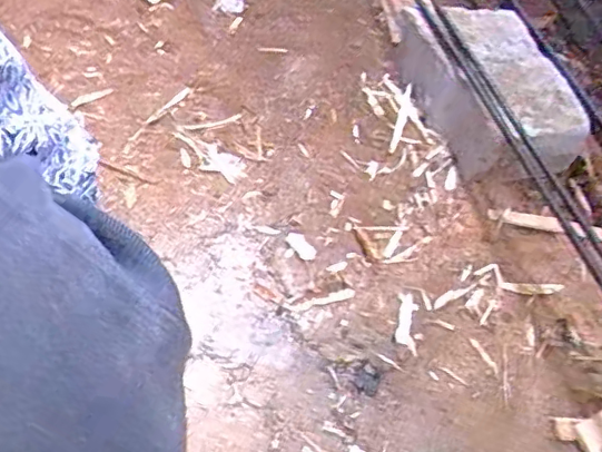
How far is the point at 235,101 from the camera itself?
0.728 meters

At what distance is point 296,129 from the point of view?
70.7cm

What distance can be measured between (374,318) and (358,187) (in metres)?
0.161

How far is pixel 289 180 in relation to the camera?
0.663 metres

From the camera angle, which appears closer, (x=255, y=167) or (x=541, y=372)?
(x=541, y=372)

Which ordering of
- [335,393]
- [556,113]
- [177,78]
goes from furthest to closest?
[177,78], [556,113], [335,393]

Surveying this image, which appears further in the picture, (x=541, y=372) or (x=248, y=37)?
(x=248, y=37)

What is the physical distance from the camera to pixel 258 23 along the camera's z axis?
0.803 m

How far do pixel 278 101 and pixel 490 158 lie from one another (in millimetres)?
246

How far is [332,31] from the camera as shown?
2.753 feet

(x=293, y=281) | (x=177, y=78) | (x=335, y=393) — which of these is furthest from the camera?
(x=177, y=78)

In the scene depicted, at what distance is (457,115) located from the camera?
703 millimetres

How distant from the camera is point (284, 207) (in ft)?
2.101

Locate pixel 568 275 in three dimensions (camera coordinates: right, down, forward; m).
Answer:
(0.259, 0.048, 0.616)

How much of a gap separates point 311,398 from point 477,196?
0.284 metres

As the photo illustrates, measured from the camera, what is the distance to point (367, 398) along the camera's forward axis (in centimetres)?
52.8

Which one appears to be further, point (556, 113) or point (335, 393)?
point (556, 113)

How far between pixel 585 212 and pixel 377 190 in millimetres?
224

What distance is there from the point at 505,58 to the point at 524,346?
1.128ft

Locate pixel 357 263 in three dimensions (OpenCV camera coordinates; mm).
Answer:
(54, 36, 608)

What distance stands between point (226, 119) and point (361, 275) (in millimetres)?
241

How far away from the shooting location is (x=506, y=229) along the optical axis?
65.0 cm

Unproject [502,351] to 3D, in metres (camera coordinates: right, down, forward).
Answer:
(0.178, 0.110, 0.561)
